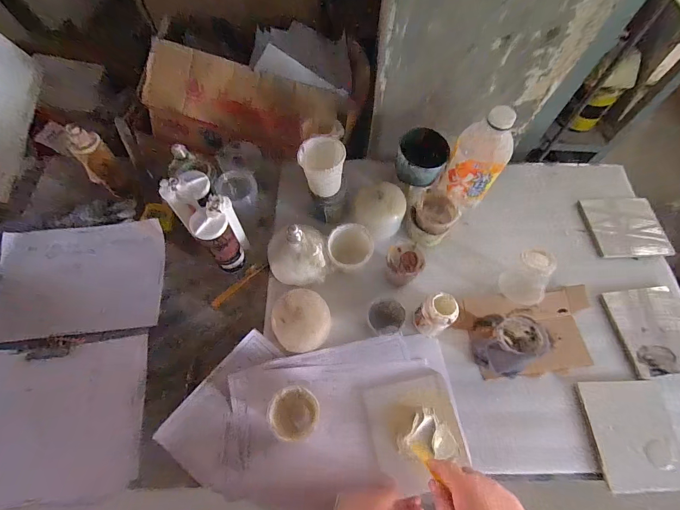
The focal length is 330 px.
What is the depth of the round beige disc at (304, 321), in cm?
54.7
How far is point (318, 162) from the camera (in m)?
0.54
